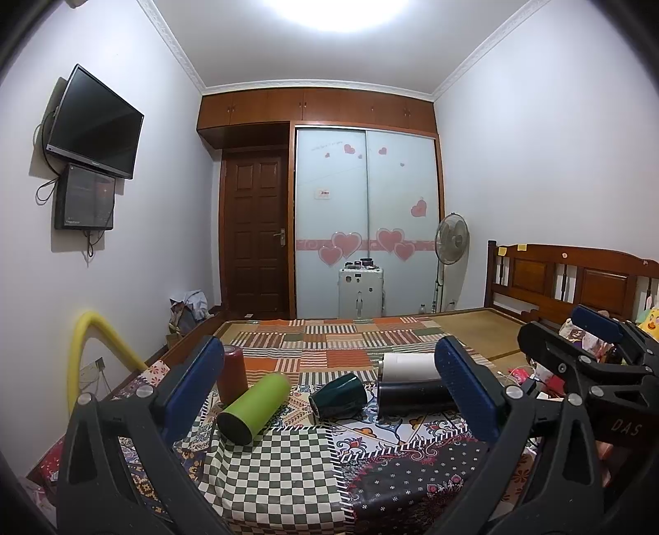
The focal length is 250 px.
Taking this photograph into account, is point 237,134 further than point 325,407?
Yes

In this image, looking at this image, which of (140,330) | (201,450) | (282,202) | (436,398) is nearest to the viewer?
(201,450)

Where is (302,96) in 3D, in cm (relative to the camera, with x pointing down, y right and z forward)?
(-173.6, -27.8, 218.9)

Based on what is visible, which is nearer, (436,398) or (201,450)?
(201,450)

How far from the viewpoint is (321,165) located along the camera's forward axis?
7.613ft

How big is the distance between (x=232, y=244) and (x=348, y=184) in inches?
60.74

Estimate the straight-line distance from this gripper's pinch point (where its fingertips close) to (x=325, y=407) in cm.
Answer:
32.1

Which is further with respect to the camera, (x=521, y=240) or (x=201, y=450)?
(x=521, y=240)

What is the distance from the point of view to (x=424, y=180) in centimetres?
239.2

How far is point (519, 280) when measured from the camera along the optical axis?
134.4cm

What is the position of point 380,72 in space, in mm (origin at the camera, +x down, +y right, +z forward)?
(-1925, 509, 1958)

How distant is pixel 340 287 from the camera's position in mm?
2063

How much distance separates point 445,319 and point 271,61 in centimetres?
261.5

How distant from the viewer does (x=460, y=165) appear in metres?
2.029

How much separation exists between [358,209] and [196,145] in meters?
1.842

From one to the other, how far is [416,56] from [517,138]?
119.8 centimetres

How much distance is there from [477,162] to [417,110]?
104.9cm

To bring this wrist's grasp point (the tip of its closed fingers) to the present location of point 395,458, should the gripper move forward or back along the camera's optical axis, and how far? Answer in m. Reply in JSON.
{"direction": "forward", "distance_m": 0.146}

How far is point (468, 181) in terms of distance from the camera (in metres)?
1.926

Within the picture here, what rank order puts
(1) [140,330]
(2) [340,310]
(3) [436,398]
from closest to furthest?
(3) [436,398] < (1) [140,330] < (2) [340,310]

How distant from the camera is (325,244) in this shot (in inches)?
93.96

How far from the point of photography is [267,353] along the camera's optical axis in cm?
108.1

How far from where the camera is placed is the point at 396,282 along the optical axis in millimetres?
2451

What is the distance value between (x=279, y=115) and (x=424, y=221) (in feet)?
5.979

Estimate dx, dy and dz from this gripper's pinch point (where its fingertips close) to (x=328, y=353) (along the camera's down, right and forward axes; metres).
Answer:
(0.364, -0.004, 0.965)

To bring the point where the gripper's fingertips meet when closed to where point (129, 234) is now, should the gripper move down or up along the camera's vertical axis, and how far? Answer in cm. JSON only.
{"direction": "up", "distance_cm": 22.7}

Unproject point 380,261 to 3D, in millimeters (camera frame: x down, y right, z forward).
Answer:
(-34, 494, 2427)
